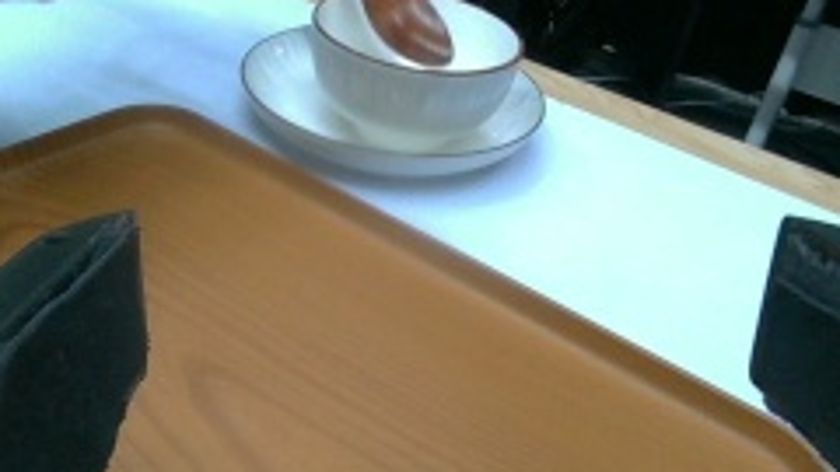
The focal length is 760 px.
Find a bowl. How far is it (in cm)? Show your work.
Location: (414, 106)
Edges: (316, 71), (516, 71)
Span in the image = 516 - 316 = 200 px
Actual span ~ 10.3 cm
Depth = focal length * actual span / span in the image = 760 * 10.3 / 200 = 39.1 cm
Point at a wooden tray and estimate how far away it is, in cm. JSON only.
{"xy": [418, 466], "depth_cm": 25.8}
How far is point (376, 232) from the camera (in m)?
0.363
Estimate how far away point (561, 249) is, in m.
0.379
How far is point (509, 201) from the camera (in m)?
0.410
